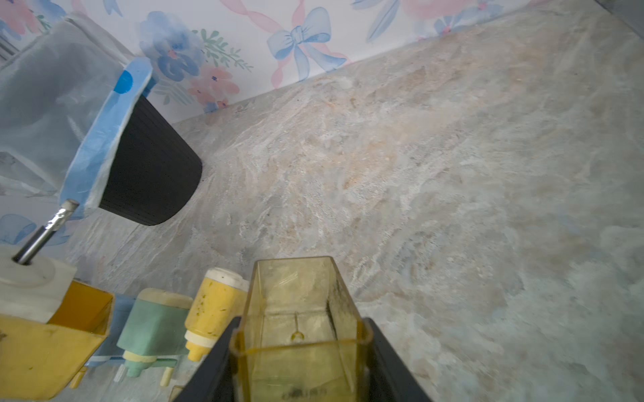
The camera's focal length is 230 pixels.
Question: What's the camera's distance to the spot at pixel (388, 107)? Use a full sentence.
Answer: Looking through the camera, the spot at pixel (388, 107) is about 396 millimeters away.

Question: With the spot at pixel (481, 242) as zero, what's the depth of the lined trash bin @ (146, 166)? Use a full sentence.
Answer: The range offset of the lined trash bin @ (146, 166) beyond the spot at pixel (481, 242) is 137 millimeters.

Question: Could you estimate how far the spot at pixel (351, 345) is from the camera? Use a full sentence.
Answer: From the viewpoint of this photo, the spot at pixel (351, 345) is 65 millimeters away.

